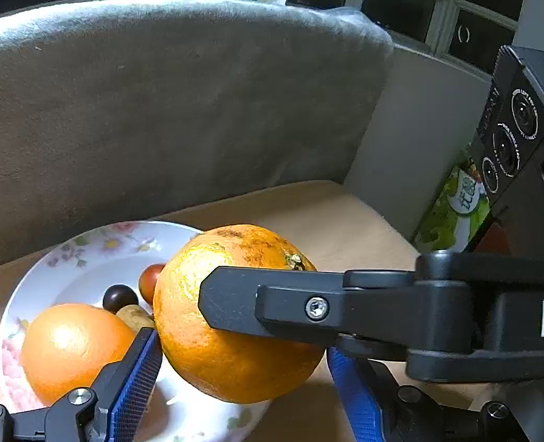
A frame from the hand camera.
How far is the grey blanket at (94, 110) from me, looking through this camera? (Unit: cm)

Approximately 17cm.

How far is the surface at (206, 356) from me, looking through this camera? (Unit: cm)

Approximately 9cm.

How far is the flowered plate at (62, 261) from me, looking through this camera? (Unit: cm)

Approximately 19cm.

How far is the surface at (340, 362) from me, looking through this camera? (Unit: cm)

Approximately 10cm.

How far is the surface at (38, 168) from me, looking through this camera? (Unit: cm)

Approximately 17cm.

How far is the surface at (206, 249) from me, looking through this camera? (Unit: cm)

Approximately 11cm.

